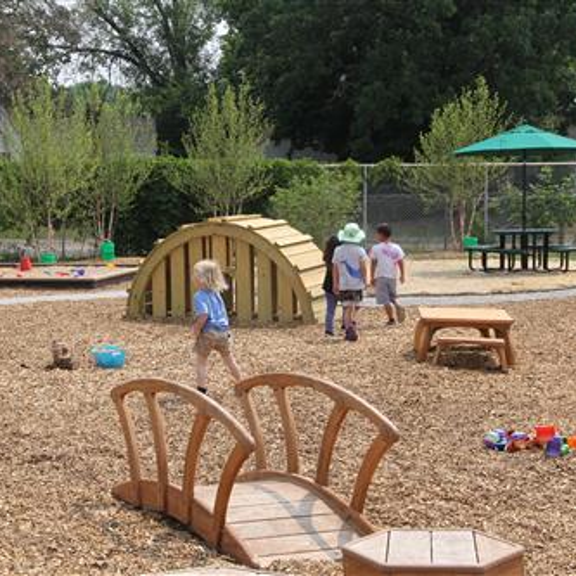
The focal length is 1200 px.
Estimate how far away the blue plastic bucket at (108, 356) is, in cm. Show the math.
Edges: (91, 355), (125, 355)
Actual size ≈ 35.4 cm
Size in pixels = 125 - 91 = 34 px
Distance from the camera = focal length × actual size / size in pixels = 1200 × 35.4 / 34 = 1249.4 cm
